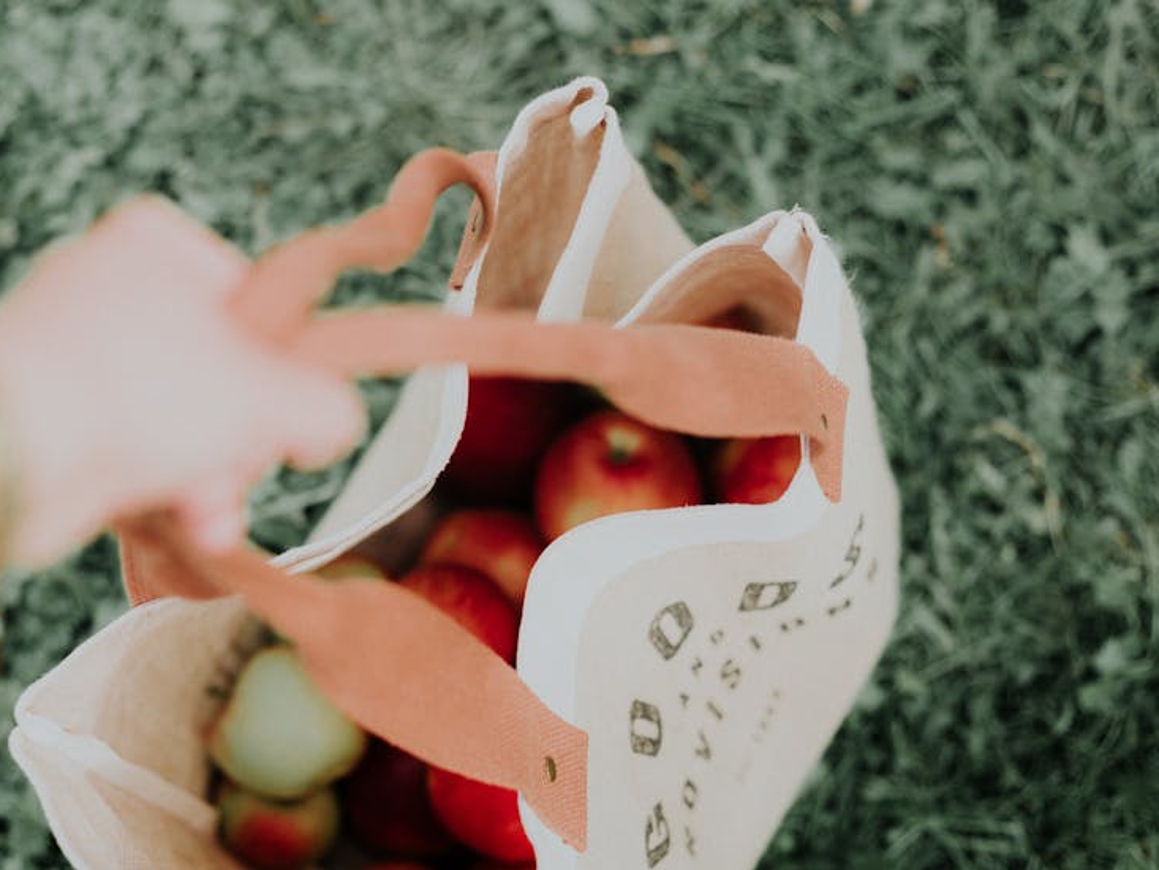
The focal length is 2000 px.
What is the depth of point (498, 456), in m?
0.970
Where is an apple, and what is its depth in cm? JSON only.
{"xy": [612, 472], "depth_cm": 91.4}
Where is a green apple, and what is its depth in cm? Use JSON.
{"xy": [283, 730], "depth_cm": 90.1}
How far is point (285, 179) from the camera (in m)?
1.252
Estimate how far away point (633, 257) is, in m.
0.913
